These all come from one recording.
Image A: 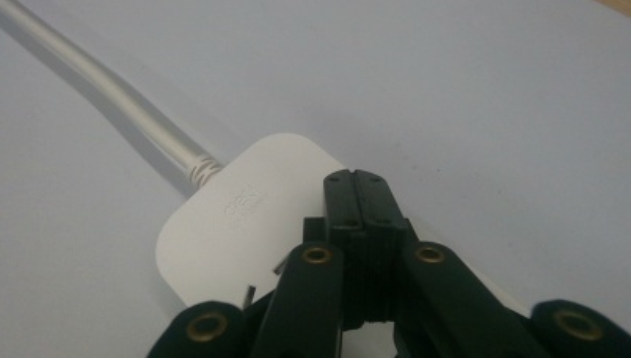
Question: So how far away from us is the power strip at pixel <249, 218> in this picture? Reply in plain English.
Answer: The camera is separated from the power strip at pixel <249, 218> by 0.11 meters.

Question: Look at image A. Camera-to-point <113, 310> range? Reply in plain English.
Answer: Along the camera's viewing axis, point <113, 310> is 0.13 meters out.

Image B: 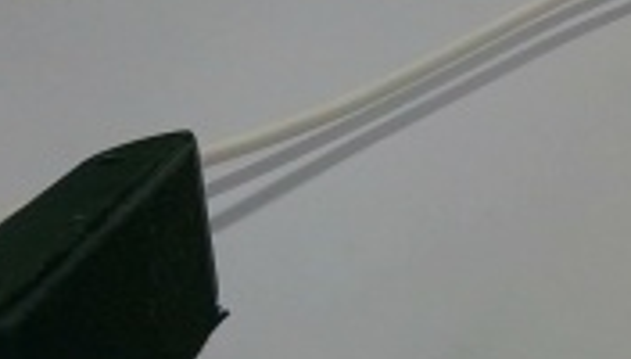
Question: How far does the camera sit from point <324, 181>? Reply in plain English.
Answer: Point <324, 181> has a depth from the camera of 0.27 meters.

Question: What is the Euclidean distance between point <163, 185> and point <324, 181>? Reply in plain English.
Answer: The vector from point <163, 185> to point <324, 181> has a length of 0.19 meters.

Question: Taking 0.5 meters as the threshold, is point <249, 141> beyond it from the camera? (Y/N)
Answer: N

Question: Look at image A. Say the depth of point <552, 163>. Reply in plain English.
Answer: The camera sees point <552, 163> at a depth of 0.16 meters.

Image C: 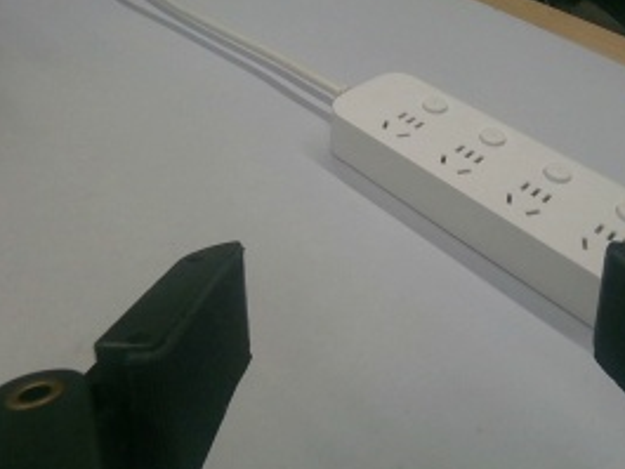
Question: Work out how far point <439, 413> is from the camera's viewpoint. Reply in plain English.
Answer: The range from the camera to point <439, 413> is 0.20 meters.

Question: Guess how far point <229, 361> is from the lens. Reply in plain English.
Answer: The z-distance from the camera to point <229, 361> is 0.09 meters.

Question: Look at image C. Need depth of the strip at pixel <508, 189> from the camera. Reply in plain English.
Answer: The camera sees the strip at pixel <508, 189> at a depth of 0.25 meters.

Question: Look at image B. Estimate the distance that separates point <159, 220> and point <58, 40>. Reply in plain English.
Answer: Measured in 3D, the distance from point <159, 220> to point <58, 40> is 0.32 meters.

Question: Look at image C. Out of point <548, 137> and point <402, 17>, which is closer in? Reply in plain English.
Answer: Weighing point <548, 137> against point <402, 17> for camera distance, the nearer is point <548, 137>.

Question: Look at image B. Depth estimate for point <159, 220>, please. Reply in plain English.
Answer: In camera coordinates, point <159, 220> has a depth of 0.09 meters.

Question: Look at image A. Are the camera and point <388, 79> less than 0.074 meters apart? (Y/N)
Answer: N

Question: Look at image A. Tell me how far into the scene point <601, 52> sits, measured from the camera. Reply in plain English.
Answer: In camera coordinates, point <601, 52> has a depth of 0.19 meters.

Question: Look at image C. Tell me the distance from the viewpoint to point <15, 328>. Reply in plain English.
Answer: From the lens, point <15, 328> is about 0.24 meters away.

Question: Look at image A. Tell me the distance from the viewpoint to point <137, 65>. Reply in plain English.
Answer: From where the picture was taken, point <137, 65> is about 0.18 meters away.

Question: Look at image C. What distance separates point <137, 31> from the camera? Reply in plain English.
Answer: The depth of point <137, 31> is 0.42 meters.

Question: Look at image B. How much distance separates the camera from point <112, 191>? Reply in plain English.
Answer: Relative to the camera, point <112, 191> sits at a depth of 0.09 meters.

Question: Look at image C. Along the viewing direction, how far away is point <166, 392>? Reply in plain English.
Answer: From the lens, point <166, 392> is about 0.07 meters away.

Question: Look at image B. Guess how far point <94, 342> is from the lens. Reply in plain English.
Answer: From the look of it, point <94, 342> is 0.08 meters from the camera.

